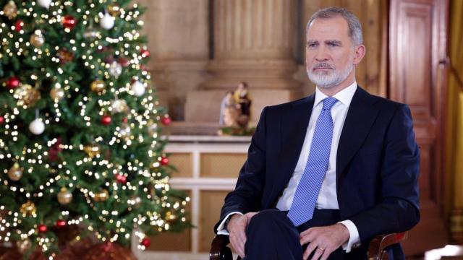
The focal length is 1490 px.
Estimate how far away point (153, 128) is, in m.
10.206
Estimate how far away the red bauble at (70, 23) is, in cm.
935.4
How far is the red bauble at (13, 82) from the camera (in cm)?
923.1
